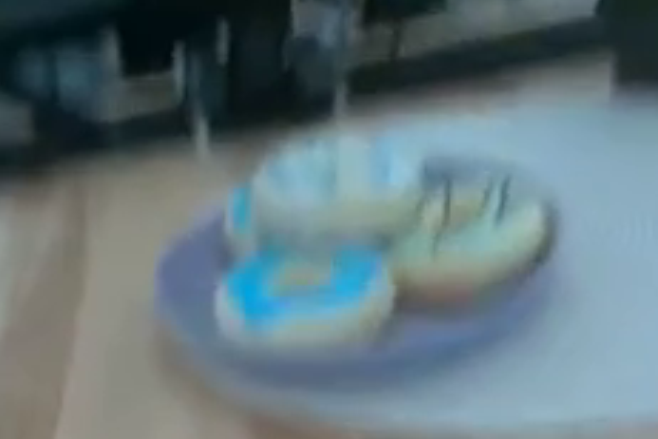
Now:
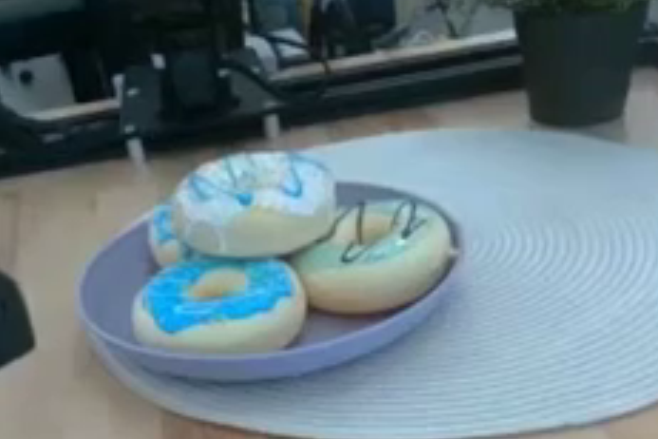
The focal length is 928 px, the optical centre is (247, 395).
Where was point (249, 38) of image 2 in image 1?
[313, 16]
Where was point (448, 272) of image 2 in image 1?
[545, 256]
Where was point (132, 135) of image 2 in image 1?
[197, 116]
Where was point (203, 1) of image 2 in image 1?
out of view
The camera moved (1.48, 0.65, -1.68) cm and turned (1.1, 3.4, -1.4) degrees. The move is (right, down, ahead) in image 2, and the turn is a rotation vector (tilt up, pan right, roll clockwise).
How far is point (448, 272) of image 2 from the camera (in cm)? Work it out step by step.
Match in image 1: (545, 256)
Lens distortion: small
Without the rotation = (545, 256) rotated by (-1.1, -3.4, 1.4) degrees = (488, 283)
Disparity in x = 488 - 448 = 40 px
Pixels from centre = 488 - 247 = 241 px
Depth = (focal length * move right - pixels from centre * move ahead) / disparity = (928 * 1.48 - 241 * (-1.68)) / 40 = (1373.44 - (-404.88)) / 40 = 1778.32 / 40 = 44.5 cm
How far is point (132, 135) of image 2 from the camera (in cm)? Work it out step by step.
Match in image 1: (197, 116)
Lens distortion: small
Without the rotation = (197, 116) rotated by (-1.1, -3.4, 1.4) degrees = (149, 132)
Disparity in x = 149 - 132 = 17 px
Pixels from centre = 149 - 247 = -98 px
Depth = (focal length * move right - pixels from centre * move ahead) / disparity = (928 * 1.48 - (-98) * (-1.68)) / 17 = (1373.44 - 164.64) / 17 = 1208.8 / 17 = 71.1 cm
